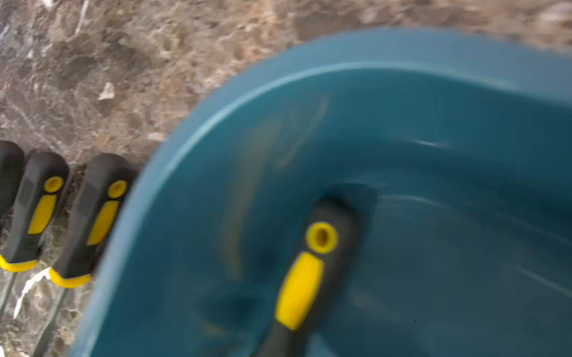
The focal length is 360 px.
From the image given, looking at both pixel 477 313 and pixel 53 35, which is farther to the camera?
pixel 53 35

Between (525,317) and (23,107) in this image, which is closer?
(525,317)

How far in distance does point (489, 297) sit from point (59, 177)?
184 mm

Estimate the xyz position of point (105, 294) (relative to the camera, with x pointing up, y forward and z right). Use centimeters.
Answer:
(-2.2, 7.2, -3.7)

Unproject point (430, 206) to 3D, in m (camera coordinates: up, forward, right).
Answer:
(-0.008, 0.105, 0.041)

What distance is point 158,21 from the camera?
169 millimetres

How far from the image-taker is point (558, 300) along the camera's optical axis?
0.091 metres

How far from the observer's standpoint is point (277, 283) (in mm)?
116

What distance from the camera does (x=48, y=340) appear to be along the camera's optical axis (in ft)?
0.584

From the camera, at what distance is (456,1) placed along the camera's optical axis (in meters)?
0.114

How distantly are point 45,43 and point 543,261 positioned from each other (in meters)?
0.252

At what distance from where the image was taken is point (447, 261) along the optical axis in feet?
0.336

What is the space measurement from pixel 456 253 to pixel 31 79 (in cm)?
23.8

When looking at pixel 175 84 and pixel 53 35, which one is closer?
pixel 175 84

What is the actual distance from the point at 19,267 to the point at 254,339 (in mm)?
141

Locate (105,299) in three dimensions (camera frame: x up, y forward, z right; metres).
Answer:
(-0.023, 0.072, -0.037)

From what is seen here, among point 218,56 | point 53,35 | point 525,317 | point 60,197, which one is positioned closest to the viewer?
point 525,317

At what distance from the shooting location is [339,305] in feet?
0.372

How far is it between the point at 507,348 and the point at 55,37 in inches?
9.72

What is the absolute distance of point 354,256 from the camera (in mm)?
112

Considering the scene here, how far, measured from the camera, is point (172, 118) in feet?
0.520

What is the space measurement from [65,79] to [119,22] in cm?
4.6

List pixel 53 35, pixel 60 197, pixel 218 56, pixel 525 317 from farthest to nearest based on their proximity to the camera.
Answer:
1. pixel 53 35
2. pixel 60 197
3. pixel 218 56
4. pixel 525 317
